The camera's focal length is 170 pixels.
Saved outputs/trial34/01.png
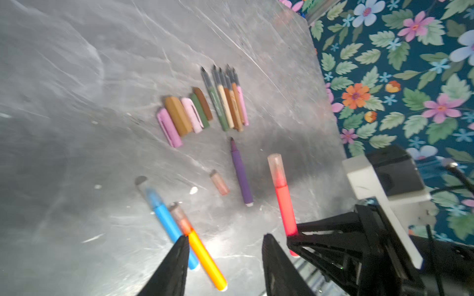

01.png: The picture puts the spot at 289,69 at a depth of 51.8 cm.
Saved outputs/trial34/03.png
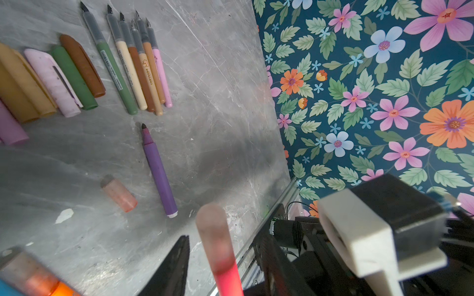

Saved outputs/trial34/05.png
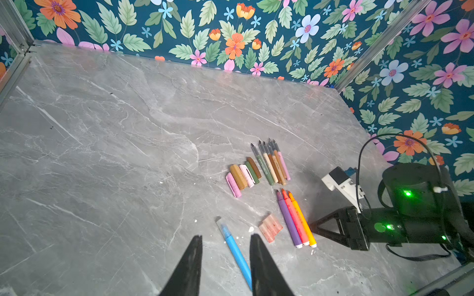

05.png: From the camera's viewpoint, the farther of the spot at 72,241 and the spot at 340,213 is the spot at 340,213.
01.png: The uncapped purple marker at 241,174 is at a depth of 30.5 cm.
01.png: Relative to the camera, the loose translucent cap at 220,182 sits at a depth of 27.5 cm.
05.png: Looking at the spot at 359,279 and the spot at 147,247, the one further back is the spot at 359,279.
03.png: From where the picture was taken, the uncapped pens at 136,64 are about 22.0 cm away.
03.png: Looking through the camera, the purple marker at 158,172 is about 21.8 cm away.
